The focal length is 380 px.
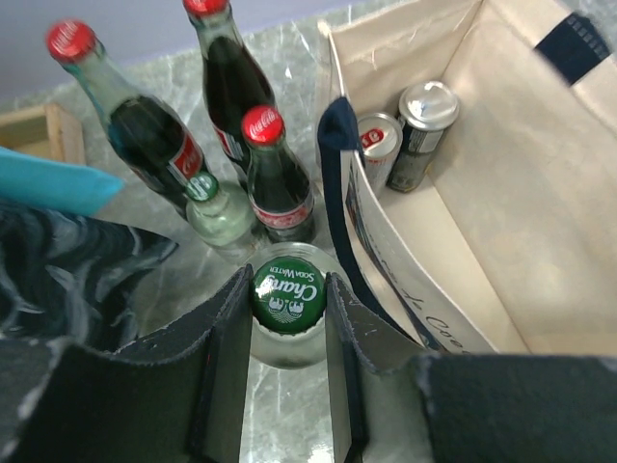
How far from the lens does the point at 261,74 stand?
304mm

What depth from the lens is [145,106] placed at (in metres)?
0.288

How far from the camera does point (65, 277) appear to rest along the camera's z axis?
10.53 inches

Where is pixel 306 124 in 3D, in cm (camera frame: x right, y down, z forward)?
(-0.2, -15.0, 51.8)

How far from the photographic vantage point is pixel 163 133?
1.000ft

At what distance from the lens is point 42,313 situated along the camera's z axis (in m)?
0.244

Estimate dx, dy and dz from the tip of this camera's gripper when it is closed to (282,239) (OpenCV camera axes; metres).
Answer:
(-0.020, -0.012, 0.252)

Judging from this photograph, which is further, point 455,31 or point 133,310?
point 133,310

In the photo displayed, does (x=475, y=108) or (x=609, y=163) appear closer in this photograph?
(x=609, y=163)

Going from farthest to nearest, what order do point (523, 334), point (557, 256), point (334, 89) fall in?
point (523, 334) > point (557, 256) > point (334, 89)

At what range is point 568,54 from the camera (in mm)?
247

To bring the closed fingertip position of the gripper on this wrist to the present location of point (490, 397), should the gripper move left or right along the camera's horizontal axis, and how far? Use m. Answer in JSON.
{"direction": "right", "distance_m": 0.022}

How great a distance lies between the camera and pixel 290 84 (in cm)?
53.7

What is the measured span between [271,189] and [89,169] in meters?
0.127

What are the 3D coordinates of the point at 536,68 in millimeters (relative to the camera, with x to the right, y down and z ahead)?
(166, -119, 270)

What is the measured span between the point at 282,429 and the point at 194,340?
0.025 metres

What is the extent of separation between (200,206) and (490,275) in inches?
13.19

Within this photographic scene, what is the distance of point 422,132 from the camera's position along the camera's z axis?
0.354 metres

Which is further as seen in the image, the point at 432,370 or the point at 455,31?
the point at 455,31

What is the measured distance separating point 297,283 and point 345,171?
5.15 inches

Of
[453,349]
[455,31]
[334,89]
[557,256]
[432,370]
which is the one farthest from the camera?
[557,256]

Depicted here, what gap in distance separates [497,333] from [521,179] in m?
0.186

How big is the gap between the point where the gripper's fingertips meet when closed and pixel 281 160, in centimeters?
14.6

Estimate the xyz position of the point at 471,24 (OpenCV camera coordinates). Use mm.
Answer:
(131, -167, 297)

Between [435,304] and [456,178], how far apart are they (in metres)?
0.260

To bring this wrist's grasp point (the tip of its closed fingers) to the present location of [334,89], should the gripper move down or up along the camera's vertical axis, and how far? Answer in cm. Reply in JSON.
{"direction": "up", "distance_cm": 12.0}

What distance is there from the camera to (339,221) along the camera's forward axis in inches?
11.43
